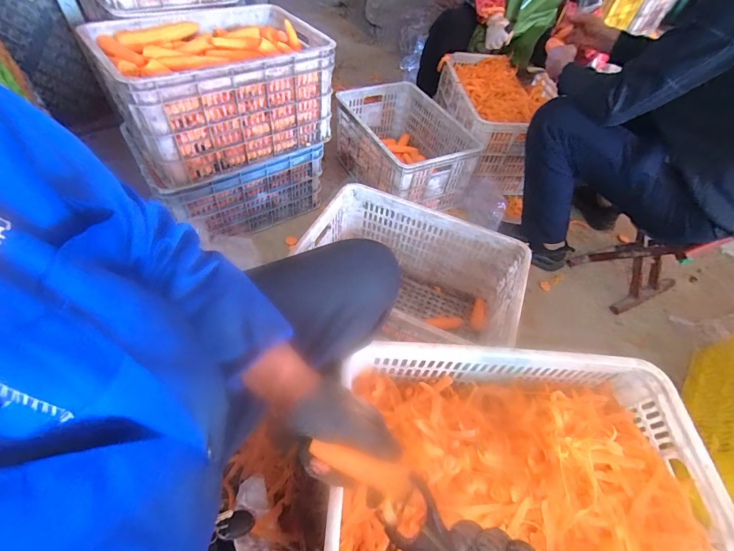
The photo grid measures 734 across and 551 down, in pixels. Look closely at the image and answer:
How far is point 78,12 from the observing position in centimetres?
116.4

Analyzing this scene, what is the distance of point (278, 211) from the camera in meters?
1.202

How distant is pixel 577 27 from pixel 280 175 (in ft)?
3.630

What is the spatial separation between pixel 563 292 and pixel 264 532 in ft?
3.771

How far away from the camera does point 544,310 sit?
44.48 inches

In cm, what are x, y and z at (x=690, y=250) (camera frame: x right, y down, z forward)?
(89.2, -7.0, 93.7)

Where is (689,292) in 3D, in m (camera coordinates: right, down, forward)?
(1.220, 0.063, 1.284)

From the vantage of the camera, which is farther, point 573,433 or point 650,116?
point 650,116

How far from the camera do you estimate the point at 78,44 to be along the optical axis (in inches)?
51.48

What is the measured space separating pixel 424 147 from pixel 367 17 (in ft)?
4.780

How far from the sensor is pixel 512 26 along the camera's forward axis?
1.421 metres

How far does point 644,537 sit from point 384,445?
1.830ft

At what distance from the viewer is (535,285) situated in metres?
1.165

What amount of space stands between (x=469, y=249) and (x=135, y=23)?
106.8 cm

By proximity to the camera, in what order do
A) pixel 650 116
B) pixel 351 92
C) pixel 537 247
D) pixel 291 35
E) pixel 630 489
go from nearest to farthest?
pixel 630 489 → pixel 650 116 → pixel 291 35 → pixel 537 247 → pixel 351 92

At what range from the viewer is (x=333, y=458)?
1.082 feet

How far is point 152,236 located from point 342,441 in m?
0.280

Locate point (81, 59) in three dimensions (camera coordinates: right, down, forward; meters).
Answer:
(-1.132, -0.855, 1.346)

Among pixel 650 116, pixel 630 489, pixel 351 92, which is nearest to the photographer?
pixel 630 489

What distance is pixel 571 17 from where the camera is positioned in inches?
43.58

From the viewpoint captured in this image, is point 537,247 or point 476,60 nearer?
point 537,247

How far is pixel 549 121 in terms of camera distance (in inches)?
37.21

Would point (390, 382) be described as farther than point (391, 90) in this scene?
No
